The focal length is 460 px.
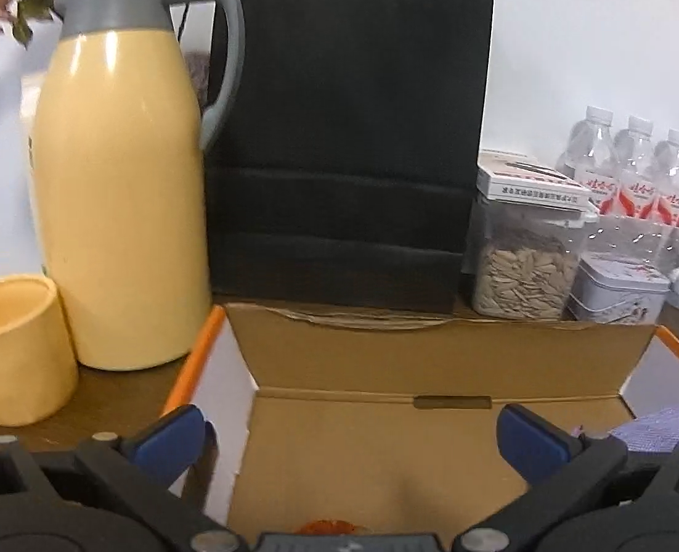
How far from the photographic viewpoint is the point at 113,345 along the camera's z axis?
0.312 metres

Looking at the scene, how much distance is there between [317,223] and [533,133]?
27.9 centimetres

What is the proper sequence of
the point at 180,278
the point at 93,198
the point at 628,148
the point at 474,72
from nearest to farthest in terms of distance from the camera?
the point at 93,198, the point at 180,278, the point at 474,72, the point at 628,148

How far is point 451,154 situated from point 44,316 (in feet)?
1.147

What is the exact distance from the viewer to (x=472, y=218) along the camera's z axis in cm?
44.2

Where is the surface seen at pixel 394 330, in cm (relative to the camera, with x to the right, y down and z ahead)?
(3.5, 3.5, 29.4)

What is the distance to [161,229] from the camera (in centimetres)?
30.8

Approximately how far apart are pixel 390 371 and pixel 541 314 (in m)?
0.211

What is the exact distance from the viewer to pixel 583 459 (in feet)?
0.266

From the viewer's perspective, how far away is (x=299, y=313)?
29.1cm

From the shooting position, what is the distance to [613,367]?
1.007 ft

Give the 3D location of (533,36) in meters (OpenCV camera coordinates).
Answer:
(0.219, -0.276, 0.440)

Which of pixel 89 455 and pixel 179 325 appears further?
pixel 179 325

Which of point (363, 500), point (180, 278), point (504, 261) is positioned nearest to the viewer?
point (363, 500)

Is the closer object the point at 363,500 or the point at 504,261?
the point at 363,500

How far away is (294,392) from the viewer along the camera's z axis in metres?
0.312

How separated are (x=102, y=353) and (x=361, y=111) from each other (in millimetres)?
294

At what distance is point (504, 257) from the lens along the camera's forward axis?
1.368ft

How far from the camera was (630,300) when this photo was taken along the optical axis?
413 millimetres

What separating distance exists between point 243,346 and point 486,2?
1.117 feet

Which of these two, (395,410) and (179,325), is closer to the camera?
(395,410)

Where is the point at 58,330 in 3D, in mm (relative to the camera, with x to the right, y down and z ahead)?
(-197, 36, 279)

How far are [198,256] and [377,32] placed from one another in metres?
0.244
